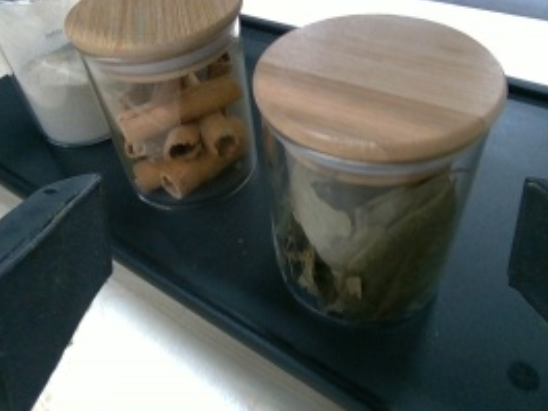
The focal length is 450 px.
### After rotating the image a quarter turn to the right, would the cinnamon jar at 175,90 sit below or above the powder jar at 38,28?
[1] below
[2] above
[1] below

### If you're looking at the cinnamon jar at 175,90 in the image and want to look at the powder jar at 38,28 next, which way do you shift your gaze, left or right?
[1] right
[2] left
[2] left

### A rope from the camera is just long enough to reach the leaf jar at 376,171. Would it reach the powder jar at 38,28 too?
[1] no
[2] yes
[1] no

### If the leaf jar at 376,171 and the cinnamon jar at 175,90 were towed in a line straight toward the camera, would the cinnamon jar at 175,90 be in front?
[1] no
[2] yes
[1] no

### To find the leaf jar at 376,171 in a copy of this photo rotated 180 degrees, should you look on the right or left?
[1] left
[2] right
[1] left

